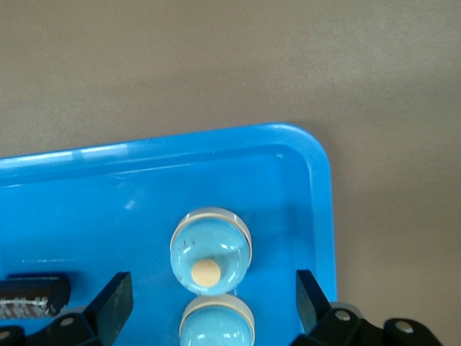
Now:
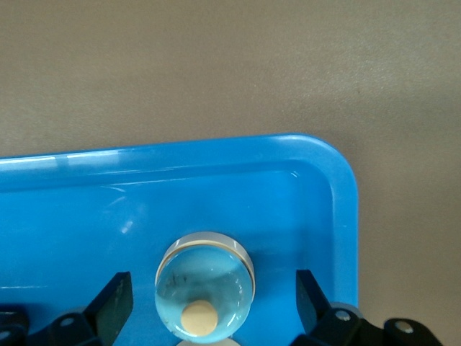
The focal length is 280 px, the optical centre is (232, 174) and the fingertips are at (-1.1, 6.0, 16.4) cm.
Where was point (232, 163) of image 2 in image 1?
[227, 149]
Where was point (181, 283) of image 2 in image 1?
[191, 247]
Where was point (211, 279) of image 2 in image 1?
[215, 244]
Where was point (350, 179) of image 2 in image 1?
[323, 159]
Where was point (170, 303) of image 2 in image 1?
[182, 262]
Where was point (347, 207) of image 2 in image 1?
[322, 182]
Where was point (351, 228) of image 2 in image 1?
[325, 199]
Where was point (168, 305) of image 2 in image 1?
[181, 264]
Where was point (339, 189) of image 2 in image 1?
[315, 168]
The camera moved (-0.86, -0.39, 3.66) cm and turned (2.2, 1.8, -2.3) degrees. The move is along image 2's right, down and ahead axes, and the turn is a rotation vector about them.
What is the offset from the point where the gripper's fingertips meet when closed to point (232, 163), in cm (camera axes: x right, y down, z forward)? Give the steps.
In image 1: (227, 149)
Lens distortion: small
Without the rotation = (227, 149) rotated by (-2.2, -1.8, 2.3) degrees = (219, 159)
Disparity in x = 219 − 232 = -13 px
Pixels from centre = 219 − 232 = -13 px
Depth = (focal length × move right − pixels from centre × move ahead) ÷ disparity = (280 × (-0.86) − (-13) × 3.66) ÷ (-13) = (-240.8 − (-47.58)) ÷ (-13) = -193.22 ÷ (-13) = 14.9 cm
Right of the camera = (x − centre x) × depth ÷ focal length = (232 − 232) × 14.9 ÷ 280 = 0.0 cm
Down from the camera = (y − centre y) × depth ÷ focal length = (163 − 174) × 14.9 ÷ 280 = -0.6 cm
Offset = (right, down, depth) − fingertips = (0.0, -0.6, 14.9) − (-1.1, 6.0, 16.4) = (1.1, -6.6, -1.5) cm
If I closed now, would that point be between the fingertips? no
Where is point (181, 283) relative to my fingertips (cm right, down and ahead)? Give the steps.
In image 1: (191, 247)
Lens distortion: small
Without the rotation = (191, 247) rotated by (-2.2, -1.8, 2.3) degrees = (178, 257)
Disparity in y = 257 − 283 = -26 px
Pixels from centre = 257 − 174 = 83 px
Depth = (focal length × move down − pixels from centre × move ahead) ÷ disparity = (280 × (-0.39) − 83 × 3.66) ÷ (-26) = (-109.2 − 303.78) ÷ (-26) = -412.98 ÷ (-26) = 15.9 cm
Right of the camera = (x − centre x) × depth ÷ focal length = (181 − 232) × 15.9 ÷ 280 = -2.9 cm
Down from the camera = (y − centre y) × depth ÷ focal length = (283 − 174) × 15.9 ÷ 280 = 6.2 cm
Offset = (right, down, depth) − fingertips = (-2.9, 6.2, 15.9) − (-1.1, 6.0, 16.4) = (-1.8, 0.2, -0.5) cm
If I closed now, would that point be between the fingertips? yes
